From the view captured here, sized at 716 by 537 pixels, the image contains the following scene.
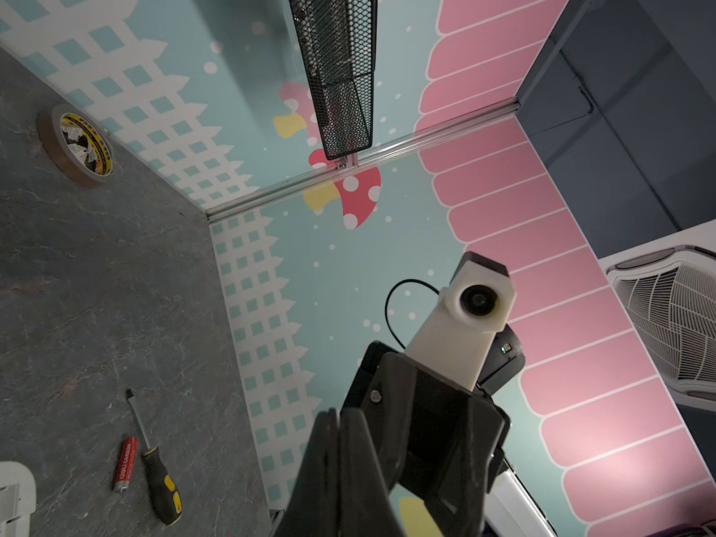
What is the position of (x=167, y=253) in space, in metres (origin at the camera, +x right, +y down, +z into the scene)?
(-0.364, -0.028, 0.542)

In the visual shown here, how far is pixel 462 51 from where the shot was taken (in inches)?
26.78

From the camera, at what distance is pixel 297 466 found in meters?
0.724

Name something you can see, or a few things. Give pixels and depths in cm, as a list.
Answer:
- black-and-yellow screwdriver (155, 469): 35.0 cm
- red battery (126, 463): 31.5 cm
- tape roll (78, 144): 37.6 cm

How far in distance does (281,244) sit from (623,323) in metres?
0.910

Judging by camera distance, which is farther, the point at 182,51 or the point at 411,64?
the point at 411,64

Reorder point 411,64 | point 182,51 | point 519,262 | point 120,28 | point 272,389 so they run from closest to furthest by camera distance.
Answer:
point 120,28, point 182,51, point 411,64, point 272,389, point 519,262

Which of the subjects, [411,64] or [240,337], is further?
[240,337]

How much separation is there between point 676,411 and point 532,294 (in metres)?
0.389

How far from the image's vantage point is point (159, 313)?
18.38 inches

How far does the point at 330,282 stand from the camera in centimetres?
83.0

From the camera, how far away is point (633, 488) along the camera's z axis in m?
0.741

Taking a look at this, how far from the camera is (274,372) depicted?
0.770 m

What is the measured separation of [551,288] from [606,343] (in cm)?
16.8

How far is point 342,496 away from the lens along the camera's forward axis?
6.5 centimetres

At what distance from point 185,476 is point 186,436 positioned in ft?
0.166

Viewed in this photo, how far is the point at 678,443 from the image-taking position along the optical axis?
0.763 m

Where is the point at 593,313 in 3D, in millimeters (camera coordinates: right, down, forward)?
(594, 105, 820)
